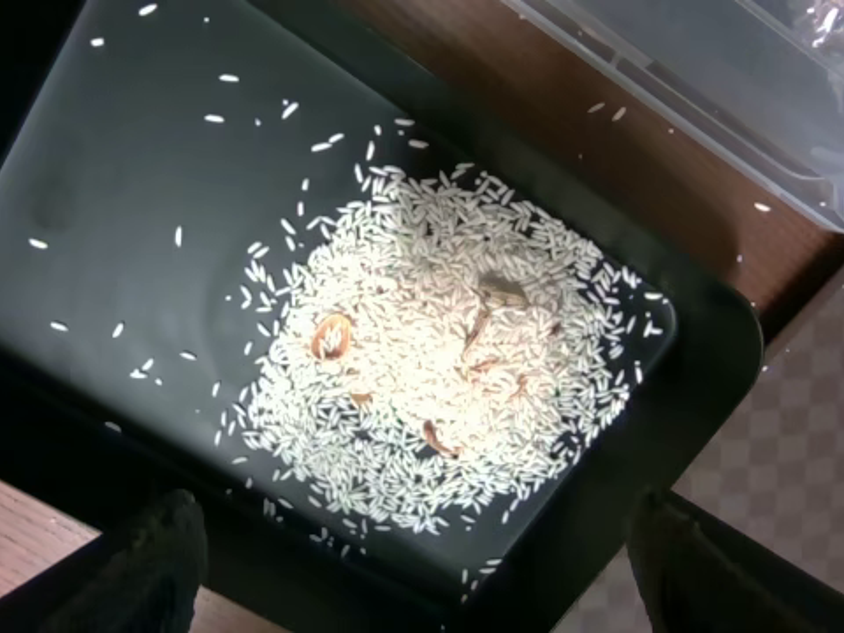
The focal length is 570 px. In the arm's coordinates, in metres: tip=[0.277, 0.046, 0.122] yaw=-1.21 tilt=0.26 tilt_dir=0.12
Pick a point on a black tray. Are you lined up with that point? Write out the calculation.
Black tray: at (69, 192)
Going straight down, the gripper lands at: (389, 340)
Gap right in the picture ≈ -0.116 m
Gap up in the picture ≈ 0.055 m
Picture right, in the arm's axes = (cos(yaw), sin(yaw)) = (cos(-1.21), sin(-1.21)) = (0.353, -0.936)
Picture up, in the arm's axes = (-sin(yaw), cos(yaw)) = (0.936, 0.353)
Move = gap right × picture right + gap up × picture up = -0.116 × (0.353, -0.936) + 0.055 × (0.936, 0.353) = (0.011, 0.128) m
Goal = tip + move = (0.277, 0.046) + (0.011, 0.128) = (0.288, 0.174) m
Distance to move = √(0.011² + 0.128²) = 0.128 m
Lined up (within 0.02 m)? 0.128 ≥ 0.02, so no
